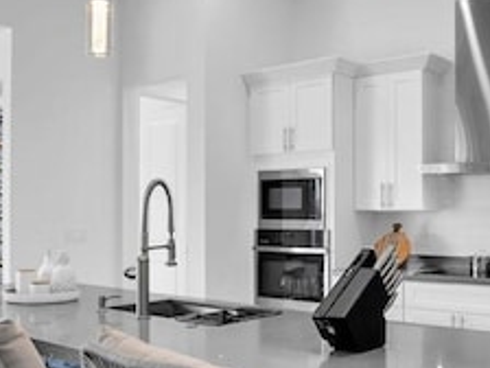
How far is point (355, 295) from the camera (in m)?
2.04
